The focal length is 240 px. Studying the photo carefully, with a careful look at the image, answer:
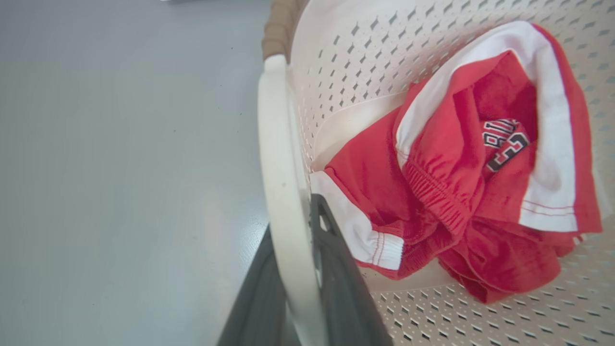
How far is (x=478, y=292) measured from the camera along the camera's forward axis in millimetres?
180

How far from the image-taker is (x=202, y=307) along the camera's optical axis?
8.45 inches

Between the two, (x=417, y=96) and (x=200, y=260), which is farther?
(x=200, y=260)

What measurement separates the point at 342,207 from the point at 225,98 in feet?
0.514

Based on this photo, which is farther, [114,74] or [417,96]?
[114,74]

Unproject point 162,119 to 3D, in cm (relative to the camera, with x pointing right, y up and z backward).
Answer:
(-14.0, 4.5, -22.5)

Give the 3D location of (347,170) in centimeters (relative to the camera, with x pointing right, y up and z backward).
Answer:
(3.4, -0.4, -18.9)

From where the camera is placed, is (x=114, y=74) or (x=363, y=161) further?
(x=114, y=74)

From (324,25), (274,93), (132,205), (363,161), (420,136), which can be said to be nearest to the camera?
(274,93)

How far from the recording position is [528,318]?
15.3 centimetres

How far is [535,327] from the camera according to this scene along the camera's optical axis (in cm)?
14.3

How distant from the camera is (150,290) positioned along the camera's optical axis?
21.4cm

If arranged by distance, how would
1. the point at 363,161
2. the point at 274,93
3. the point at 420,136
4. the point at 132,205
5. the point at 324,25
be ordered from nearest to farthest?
1. the point at 274,93
2. the point at 324,25
3. the point at 420,136
4. the point at 363,161
5. the point at 132,205

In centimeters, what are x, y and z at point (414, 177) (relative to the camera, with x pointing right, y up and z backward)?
(7.6, -0.8, -16.2)

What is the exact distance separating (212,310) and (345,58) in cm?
24.3

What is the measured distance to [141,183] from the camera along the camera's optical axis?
220 millimetres

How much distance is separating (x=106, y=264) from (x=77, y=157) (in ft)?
0.352

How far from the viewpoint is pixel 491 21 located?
154 mm

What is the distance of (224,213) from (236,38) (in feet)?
0.571

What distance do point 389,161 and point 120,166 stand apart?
0.814 feet

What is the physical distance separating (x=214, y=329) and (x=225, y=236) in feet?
0.288

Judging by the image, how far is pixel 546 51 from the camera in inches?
6.24

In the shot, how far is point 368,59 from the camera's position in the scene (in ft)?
0.520
